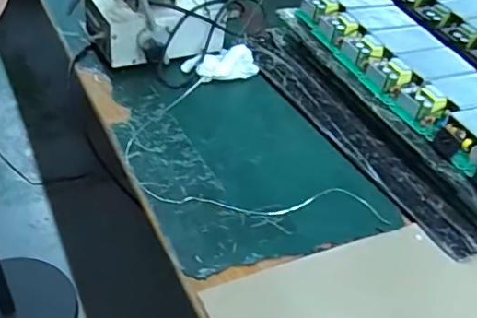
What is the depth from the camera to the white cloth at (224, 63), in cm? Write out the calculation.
Edges: (182, 72), (252, 52)
Real size parallel to the image plane ≈ 10.3 cm
Size in the image = sqrt((252 - 182)^2 + (72 - 52)^2) = 73 px
Focal length ≈ 520 px
Distance = focal length * real size / size in the image = 520 * 10.3 / 73 = 73.4 cm
